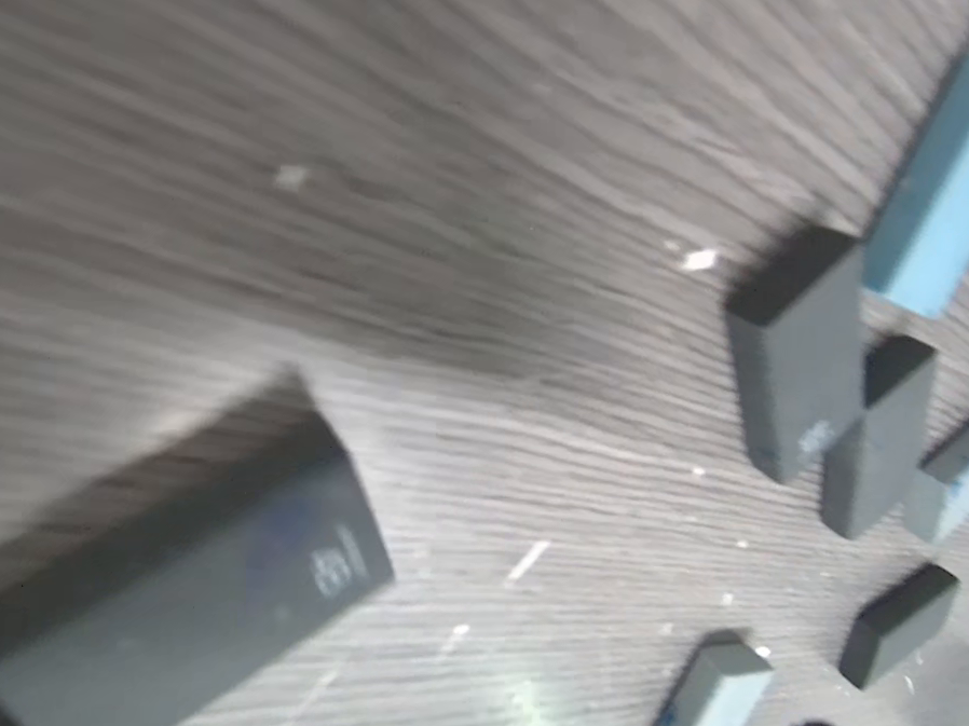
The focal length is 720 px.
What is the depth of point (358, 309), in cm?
8.8
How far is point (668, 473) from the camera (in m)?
0.14
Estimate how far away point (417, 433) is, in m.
0.10
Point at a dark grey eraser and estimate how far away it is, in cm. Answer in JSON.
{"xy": [793, 312], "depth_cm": 12.1}
